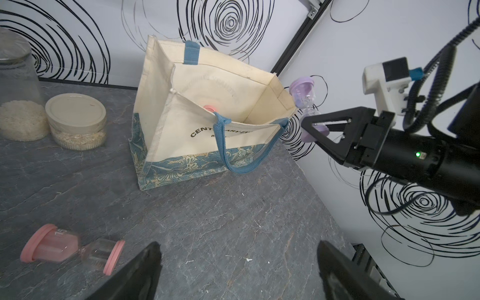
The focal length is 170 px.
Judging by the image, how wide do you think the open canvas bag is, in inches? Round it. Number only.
12
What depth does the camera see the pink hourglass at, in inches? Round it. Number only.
9
